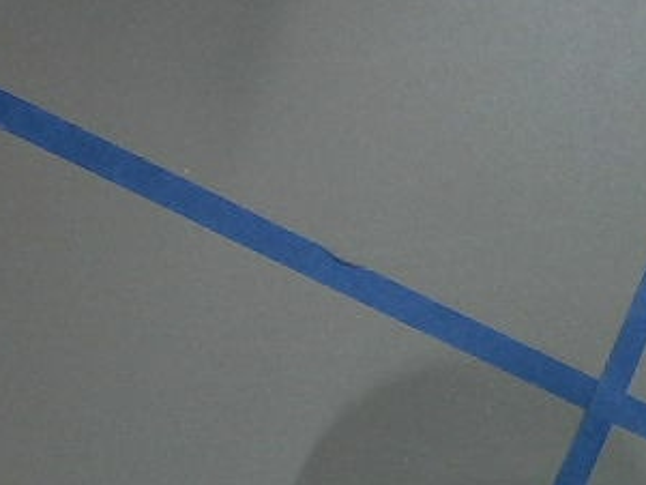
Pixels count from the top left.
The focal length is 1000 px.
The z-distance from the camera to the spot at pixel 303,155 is 29.3 cm.
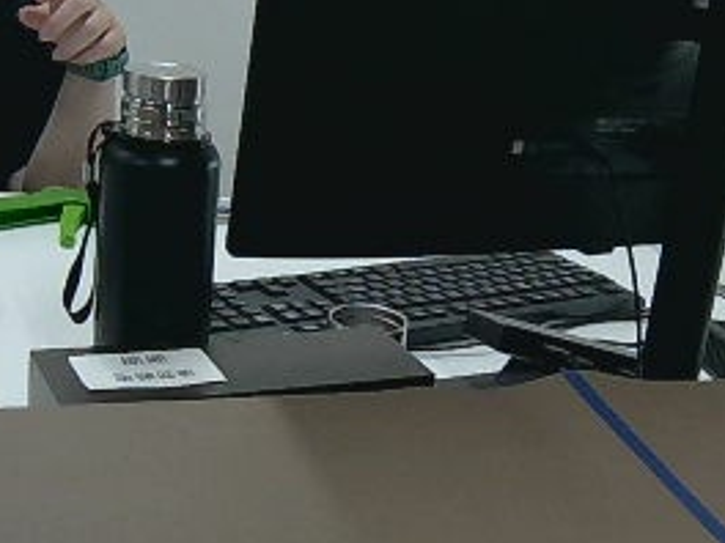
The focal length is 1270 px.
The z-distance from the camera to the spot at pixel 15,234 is 112.1 cm.
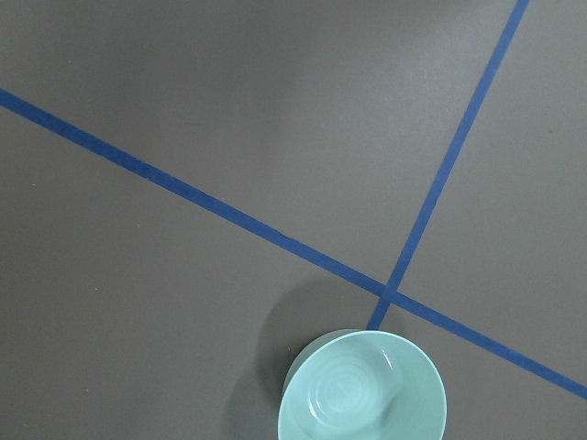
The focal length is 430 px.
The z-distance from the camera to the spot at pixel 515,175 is 35.3 cm.
